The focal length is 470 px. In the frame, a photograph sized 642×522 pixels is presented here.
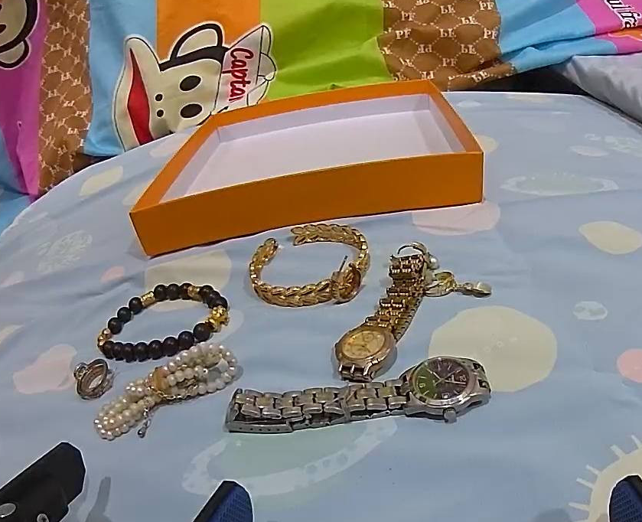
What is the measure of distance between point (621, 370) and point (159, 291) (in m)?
0.221

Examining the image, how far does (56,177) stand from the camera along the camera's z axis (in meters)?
0.581

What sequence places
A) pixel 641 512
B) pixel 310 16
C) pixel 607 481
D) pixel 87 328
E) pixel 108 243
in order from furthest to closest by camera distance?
pixel 310 16 → pixel 108 243 → pixel 87 328 → pixel 607 481 → pixel 641 512

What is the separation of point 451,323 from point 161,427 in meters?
0.122

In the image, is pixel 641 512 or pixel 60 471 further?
pixel 60 471

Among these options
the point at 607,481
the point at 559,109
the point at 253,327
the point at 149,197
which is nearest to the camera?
the point at 607,481

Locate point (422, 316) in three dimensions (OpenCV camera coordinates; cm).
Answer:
(4.1, 2.2, 18.9)

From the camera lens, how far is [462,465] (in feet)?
0.420

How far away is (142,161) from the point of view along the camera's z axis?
47.2 centimetres

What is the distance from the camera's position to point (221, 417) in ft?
0.546

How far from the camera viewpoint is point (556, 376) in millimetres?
147

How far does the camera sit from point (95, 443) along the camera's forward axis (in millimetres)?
171

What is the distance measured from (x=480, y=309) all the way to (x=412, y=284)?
0.032m

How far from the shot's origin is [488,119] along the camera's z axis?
0.389 meters

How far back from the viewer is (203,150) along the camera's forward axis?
406mm

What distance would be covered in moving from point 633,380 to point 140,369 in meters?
0.205

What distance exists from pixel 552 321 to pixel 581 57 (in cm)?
43.5

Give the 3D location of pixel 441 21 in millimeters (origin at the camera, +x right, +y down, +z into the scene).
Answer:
(127, -302, 523)

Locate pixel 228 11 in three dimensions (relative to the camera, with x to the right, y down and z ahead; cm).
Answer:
(-13.1, -31.4, 53.2)

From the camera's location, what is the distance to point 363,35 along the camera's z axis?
538mm

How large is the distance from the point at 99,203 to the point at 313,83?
28.1cm

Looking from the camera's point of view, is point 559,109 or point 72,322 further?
point 559,109

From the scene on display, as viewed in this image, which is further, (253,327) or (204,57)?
(204,57)
